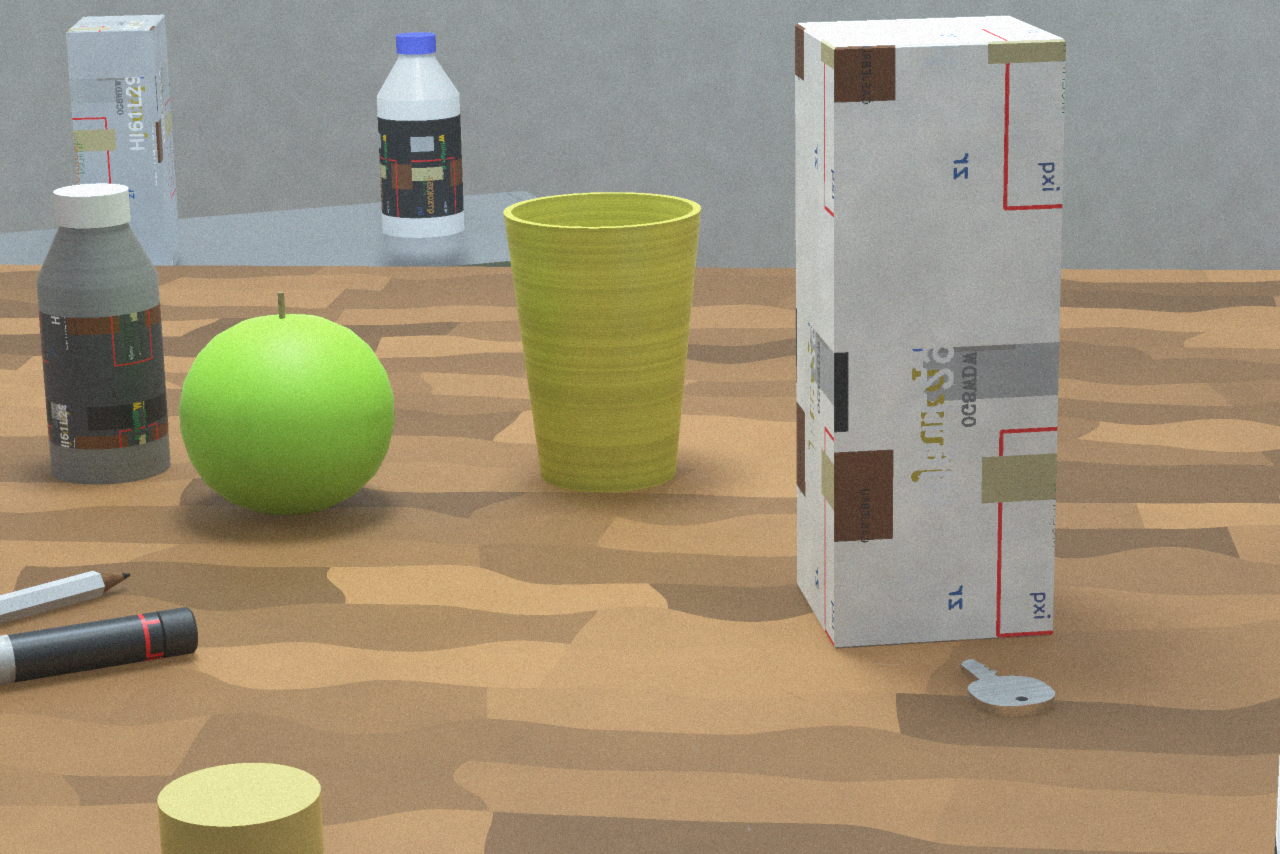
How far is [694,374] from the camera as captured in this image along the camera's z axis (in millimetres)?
1258

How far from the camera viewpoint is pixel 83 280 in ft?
3.531

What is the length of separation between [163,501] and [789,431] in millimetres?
271

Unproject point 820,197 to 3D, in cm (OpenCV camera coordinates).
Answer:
(5.9, -7.5, 87.2)

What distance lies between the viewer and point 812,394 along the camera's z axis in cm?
90.5

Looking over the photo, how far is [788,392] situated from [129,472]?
306mm

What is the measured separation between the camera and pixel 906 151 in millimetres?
848

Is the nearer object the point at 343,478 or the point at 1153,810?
the point at 1153,810

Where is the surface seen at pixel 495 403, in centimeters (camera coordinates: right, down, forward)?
(-6.5, -1.1, 121.3)

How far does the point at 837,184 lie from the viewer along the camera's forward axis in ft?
2.784

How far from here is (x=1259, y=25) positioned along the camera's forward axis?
389.7cm

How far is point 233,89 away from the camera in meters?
4.675

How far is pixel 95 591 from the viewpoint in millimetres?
951

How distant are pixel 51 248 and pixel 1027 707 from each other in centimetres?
47.2

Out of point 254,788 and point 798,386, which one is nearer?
point 254,788

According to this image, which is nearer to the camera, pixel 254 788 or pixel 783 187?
pixel 254 788

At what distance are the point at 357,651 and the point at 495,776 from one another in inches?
4.82

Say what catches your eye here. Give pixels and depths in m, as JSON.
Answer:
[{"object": "bottle", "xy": [101, 343], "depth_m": 1.082}, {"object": "key", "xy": [1006, 692], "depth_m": 0.838}]
